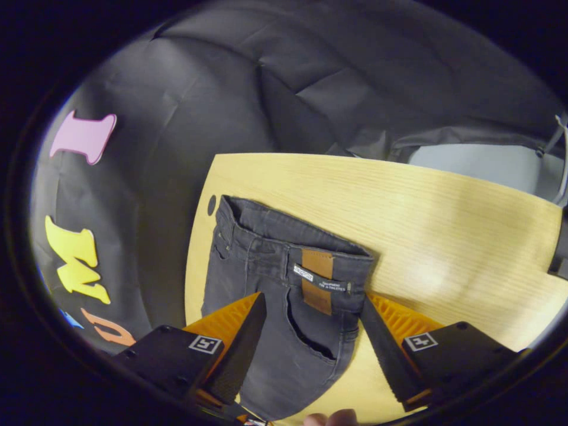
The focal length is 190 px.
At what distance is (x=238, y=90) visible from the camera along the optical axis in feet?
1.647

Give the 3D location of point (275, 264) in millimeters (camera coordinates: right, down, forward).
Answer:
(-11, 68, 215)

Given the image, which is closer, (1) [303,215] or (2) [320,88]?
(1) [303,215]

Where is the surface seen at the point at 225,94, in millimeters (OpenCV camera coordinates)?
(-213, -442, 492)

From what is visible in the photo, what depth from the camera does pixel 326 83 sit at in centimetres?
54.9

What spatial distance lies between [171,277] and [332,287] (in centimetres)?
68.9

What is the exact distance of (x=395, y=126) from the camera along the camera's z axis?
70.0 cm

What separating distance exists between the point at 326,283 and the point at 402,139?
0.973 meters

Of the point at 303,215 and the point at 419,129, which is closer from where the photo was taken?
the point at 303,215

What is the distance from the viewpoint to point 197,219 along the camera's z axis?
55.6 cm

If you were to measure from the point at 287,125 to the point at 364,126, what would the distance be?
1.243ft

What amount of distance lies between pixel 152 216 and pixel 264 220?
1.587 ft

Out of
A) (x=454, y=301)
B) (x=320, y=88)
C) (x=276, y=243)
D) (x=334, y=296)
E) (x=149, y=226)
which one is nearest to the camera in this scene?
(x=454, y=301)

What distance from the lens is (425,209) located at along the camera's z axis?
0.119 m

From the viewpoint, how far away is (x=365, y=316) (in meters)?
0.119

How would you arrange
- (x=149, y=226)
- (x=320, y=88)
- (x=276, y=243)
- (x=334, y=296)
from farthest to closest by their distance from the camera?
(x=320, y=88), (x=149, y=226), (x=276, y=243), (x=334, y=296)

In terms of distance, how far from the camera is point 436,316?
9.0 cm

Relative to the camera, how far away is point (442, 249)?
102 mm

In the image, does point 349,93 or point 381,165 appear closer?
point 381,165

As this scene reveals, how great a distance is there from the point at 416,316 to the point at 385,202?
0.356ft

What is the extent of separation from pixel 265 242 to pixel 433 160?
93.2 cm

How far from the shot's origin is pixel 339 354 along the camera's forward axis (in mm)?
130

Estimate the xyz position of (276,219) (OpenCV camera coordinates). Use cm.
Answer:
(-0.9, 0.9, 23.0)
